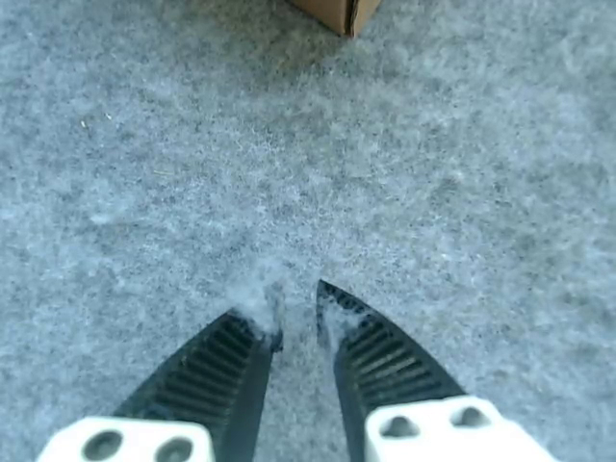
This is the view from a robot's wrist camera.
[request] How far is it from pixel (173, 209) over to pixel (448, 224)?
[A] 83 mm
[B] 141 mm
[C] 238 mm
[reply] [A] 83 mm
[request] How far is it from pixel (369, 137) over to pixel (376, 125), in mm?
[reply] 4 mm.
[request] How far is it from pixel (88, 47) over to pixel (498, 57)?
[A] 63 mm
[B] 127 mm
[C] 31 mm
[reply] [B] 127 mm
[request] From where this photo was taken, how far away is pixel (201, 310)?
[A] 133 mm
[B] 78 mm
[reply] [A] 133 mm
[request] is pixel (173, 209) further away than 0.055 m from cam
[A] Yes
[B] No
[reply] [A] Yes
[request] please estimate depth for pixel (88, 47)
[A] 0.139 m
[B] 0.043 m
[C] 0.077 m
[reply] [A] 0.139 m
